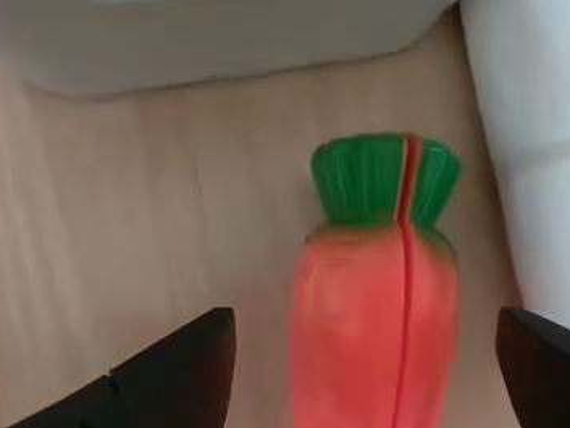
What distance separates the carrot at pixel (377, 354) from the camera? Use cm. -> Maybe 10 centimeters.
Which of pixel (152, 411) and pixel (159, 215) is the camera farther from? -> The farther one is pixel (159, 215).
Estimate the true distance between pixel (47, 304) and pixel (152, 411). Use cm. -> They're about 8 centimeters apart.
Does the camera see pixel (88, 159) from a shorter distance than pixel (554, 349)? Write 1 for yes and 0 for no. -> 0
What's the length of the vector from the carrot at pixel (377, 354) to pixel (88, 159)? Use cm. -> Estimated: 9 centimeters.
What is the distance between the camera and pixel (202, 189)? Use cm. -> Maybe 14 centimeters.
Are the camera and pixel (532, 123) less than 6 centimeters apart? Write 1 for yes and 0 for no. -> 0
